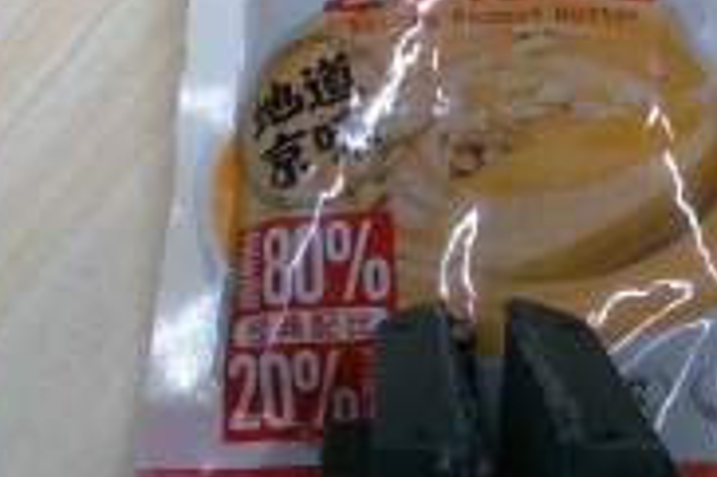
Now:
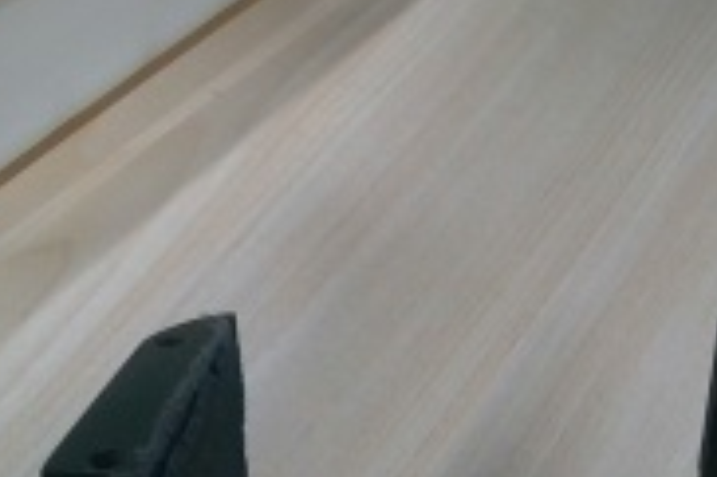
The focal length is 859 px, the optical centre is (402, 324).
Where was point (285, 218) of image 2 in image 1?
[116, 40]
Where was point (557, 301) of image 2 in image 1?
hidden
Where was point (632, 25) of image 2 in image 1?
out of view
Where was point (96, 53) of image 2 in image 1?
out of view
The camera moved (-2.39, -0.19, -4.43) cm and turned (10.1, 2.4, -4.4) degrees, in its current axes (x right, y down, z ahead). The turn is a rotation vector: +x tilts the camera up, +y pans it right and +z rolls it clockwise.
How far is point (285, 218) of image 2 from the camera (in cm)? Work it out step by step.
Same point in image 1: (116, 40)
Lens distortion: small
With the camera's turn undone = (116, 40) rotated by (-10.1, -2.4, 4.4) degrees = (105, 176)
Parallax in x = 105 - 285 = -180 px
Pixels from centre = 105 - 402 = -297 px
Depth = (focal length * move right - pixels from centre * move ahead) / parallax = (859 * (-2.39) - (-297) * (-4.43)) / (-180) = (-2053.01 - 1315.71) / (-180) = -3368.72 / (-180) = 18.7 cm
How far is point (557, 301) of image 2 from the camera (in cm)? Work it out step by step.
Same point in image 1: hidden, so can't triangulate
Depth ~ 18.2 cm
